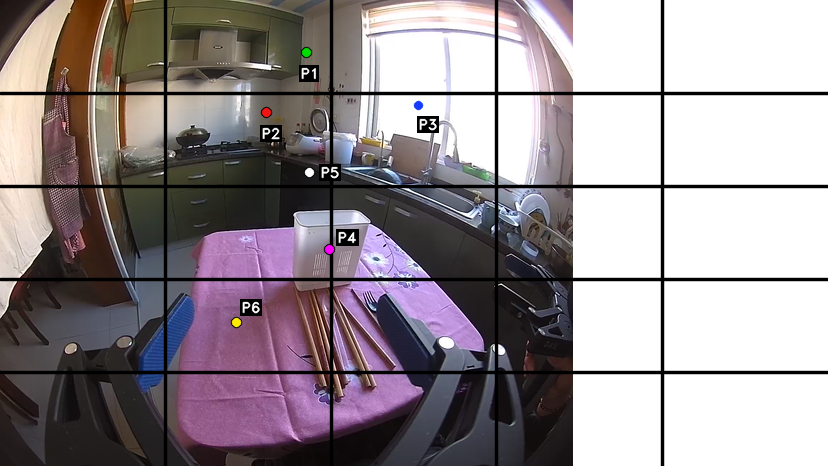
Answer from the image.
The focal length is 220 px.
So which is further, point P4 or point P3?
That's point P3.
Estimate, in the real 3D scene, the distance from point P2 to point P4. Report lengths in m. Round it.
About 2.4m.
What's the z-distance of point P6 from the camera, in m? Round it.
Roughly 0.4m.
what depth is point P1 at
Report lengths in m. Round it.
Somewhere near 1.7m.
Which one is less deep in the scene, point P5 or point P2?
Point P5 is the nearer one.
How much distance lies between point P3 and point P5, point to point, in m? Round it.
It comes to 1.0m.
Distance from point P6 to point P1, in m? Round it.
Looks like 2.5m.
